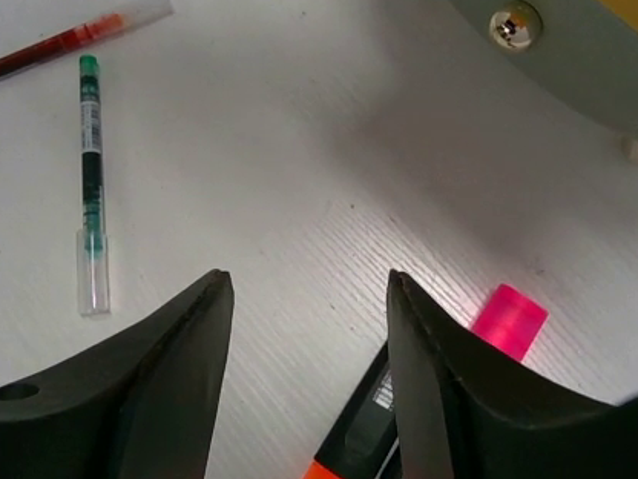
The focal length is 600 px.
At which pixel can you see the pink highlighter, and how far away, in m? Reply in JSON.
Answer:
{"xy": [505, 323], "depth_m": 0.270}

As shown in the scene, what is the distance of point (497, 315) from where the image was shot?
0.272 meters

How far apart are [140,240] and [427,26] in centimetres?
19.1

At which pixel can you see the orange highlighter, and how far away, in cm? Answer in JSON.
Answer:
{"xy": [348, 464], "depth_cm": 26.1}

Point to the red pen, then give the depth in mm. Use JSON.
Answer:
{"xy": [43, 46], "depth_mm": 333}

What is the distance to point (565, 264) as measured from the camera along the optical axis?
11.35 inches

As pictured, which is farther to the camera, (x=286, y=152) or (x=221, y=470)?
(x=286, y=152)

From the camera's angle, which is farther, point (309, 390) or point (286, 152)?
point (286, 152)

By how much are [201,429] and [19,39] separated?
309 mm

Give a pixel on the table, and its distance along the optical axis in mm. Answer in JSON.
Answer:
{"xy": [304, 118], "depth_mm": 317}

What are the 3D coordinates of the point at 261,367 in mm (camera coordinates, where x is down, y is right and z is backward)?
(61, -27, -288)

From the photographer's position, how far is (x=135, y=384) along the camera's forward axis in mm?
81

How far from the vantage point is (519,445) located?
0.167ft

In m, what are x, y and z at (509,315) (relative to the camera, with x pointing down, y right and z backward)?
(0.034, 0.086, -0.270)

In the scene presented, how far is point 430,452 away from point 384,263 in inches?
8.11

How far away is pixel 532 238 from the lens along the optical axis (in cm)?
29.2

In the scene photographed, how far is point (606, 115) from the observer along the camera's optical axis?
25.2cm

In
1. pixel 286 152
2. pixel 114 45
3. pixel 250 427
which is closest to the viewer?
pixel 250 427

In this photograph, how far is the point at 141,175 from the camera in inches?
12.47

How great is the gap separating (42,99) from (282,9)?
0.143 metres

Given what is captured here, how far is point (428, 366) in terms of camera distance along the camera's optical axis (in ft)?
0.302
